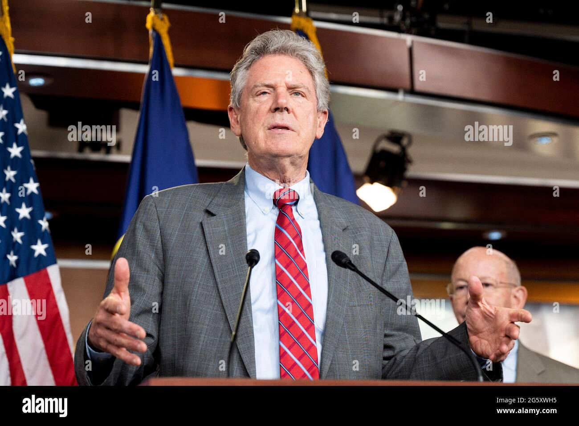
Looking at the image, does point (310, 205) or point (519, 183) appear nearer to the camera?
point (310, 205)

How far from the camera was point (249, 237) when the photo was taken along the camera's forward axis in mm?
1903

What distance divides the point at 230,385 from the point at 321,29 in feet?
10.3

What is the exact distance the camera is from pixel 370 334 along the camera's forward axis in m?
1.83

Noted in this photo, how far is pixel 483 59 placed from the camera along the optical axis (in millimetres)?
4086

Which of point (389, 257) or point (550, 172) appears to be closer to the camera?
point (389, 257)

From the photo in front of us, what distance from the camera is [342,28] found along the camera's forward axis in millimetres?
3908

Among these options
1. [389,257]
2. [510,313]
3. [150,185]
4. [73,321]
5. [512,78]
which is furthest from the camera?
[73,321]

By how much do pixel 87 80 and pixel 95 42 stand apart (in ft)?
0.72

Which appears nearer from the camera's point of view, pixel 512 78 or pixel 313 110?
pixel 313 110

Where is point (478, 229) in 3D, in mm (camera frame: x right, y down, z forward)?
(1811, 154, 6383)

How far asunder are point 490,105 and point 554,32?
0.85 metres

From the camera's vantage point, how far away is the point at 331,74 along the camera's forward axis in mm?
3795

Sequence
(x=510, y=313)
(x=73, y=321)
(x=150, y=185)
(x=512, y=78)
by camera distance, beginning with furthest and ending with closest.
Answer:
(x=73, y=321), (x=512, y=78), (x=150, y=185), (x=510, y=313)

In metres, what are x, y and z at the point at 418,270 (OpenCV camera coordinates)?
(1.33, 0.59, 6.84)

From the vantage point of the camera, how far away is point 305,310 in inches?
68.7

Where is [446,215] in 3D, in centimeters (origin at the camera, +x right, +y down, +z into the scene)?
(147, 3, 624)

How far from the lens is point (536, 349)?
663 centimetres

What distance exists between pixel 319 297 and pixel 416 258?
5208 mm

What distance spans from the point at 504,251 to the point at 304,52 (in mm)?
5304

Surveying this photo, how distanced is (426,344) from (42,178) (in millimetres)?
4386

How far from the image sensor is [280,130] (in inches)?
78.9

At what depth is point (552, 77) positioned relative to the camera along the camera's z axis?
425cm
